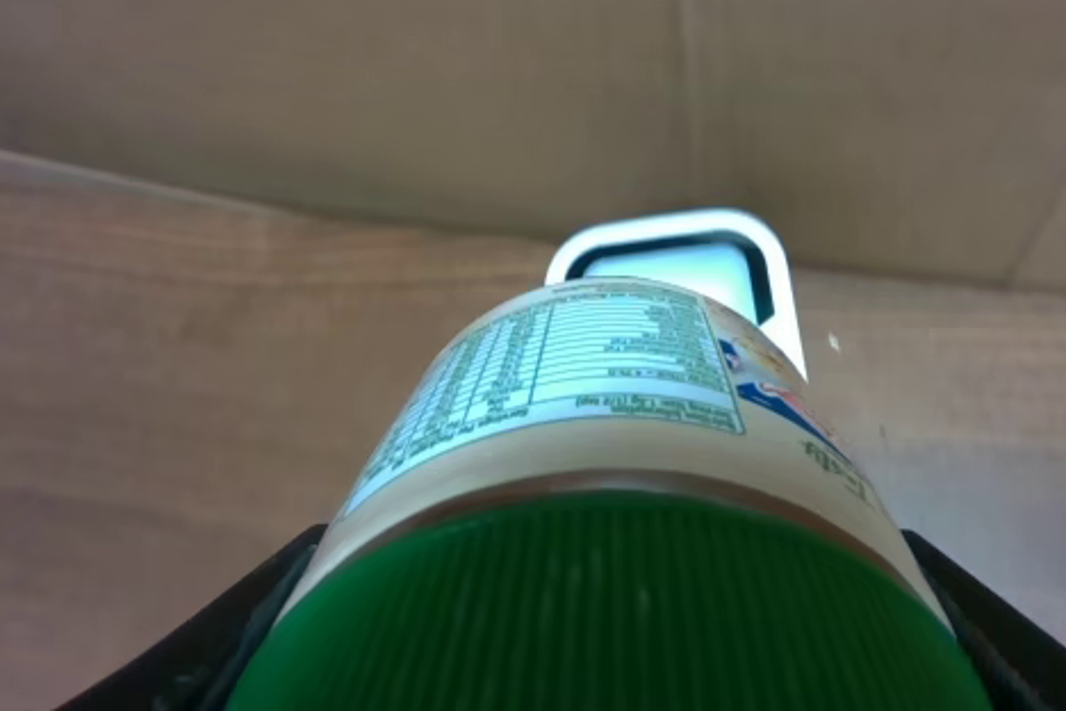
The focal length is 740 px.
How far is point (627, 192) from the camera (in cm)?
34.2
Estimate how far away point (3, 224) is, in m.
0.437
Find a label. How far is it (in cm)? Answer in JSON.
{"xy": [604, 354], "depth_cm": 9.0}
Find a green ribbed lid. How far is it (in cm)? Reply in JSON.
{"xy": [604, 598], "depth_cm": 5.7}
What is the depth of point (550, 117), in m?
0.309
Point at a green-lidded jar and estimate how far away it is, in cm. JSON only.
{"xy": [616, 543], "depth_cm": 6.1}
